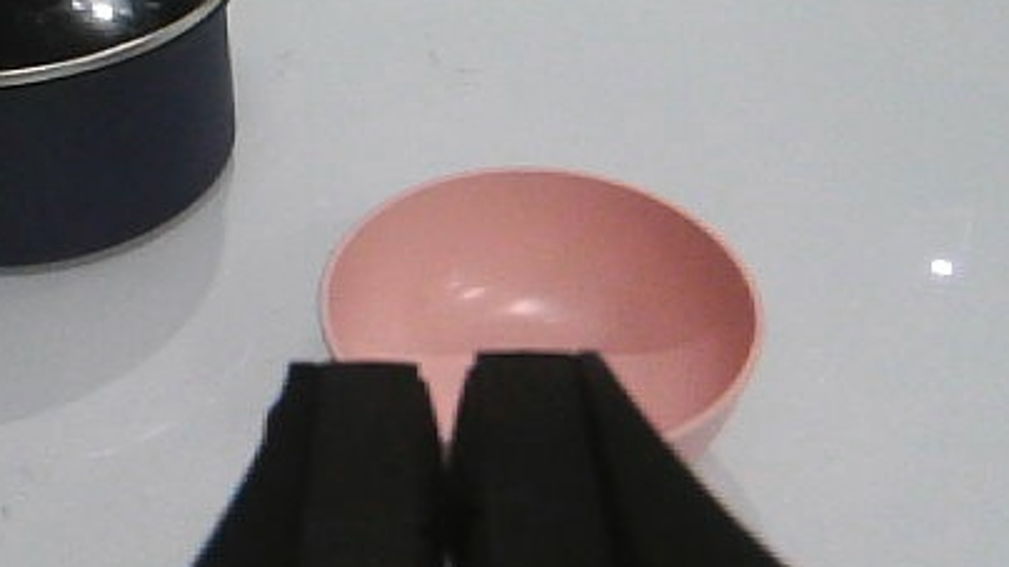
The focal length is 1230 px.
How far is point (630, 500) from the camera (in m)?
0.084
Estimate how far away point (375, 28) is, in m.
0.639
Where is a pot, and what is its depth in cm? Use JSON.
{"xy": [21, 68], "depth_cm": 42.8}
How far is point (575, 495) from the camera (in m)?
0.090
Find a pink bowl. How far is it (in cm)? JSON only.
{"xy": [515, 256], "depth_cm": 43.8}
